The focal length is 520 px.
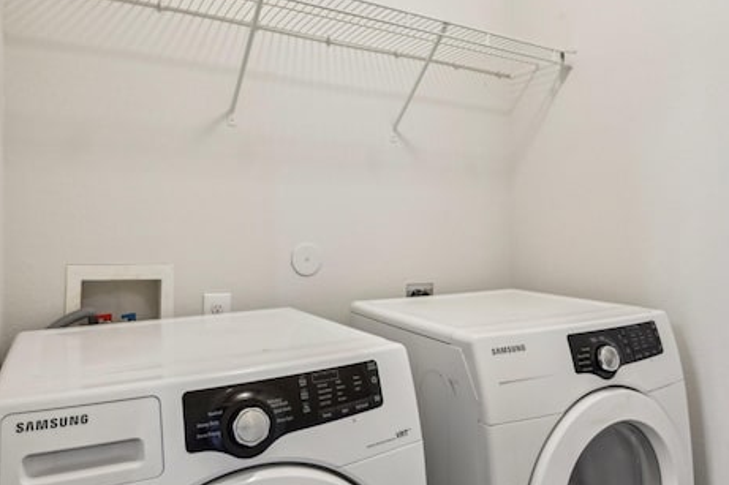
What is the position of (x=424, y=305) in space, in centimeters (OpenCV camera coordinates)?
(17, 18, 147)

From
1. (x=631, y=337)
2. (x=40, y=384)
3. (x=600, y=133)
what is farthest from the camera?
(x=600, y=133)

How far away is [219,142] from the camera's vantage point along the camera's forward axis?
4.86ft

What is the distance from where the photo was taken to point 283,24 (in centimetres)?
155

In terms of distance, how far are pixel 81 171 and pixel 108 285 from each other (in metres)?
0.30

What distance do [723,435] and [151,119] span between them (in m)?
1.71

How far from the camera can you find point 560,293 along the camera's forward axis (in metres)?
1.77

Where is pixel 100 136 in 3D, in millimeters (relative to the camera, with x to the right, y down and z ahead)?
(-677, -275, 1349)

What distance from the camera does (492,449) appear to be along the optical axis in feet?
3.30

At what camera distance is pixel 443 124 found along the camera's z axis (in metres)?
1.86

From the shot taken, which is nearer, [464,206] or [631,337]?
[631,337]

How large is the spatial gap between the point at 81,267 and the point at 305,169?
0.66m

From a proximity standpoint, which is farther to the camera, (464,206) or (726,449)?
(464,206)

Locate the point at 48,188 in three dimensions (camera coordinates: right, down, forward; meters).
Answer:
(-0.77, -0.13, 1.29)

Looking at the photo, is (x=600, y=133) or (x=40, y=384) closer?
(x=40, y=384)

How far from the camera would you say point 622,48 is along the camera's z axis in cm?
152

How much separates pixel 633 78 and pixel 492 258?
31.0 inches

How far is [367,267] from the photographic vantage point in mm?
1702

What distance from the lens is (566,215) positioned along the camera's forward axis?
68.2 inches

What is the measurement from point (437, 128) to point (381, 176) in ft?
0.98

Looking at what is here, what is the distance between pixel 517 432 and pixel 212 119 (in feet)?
3.69

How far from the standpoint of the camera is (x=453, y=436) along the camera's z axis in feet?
3.61

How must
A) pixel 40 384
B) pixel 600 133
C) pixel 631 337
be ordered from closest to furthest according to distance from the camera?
pixel 40 384
pixel 631 337
pixel 600 133
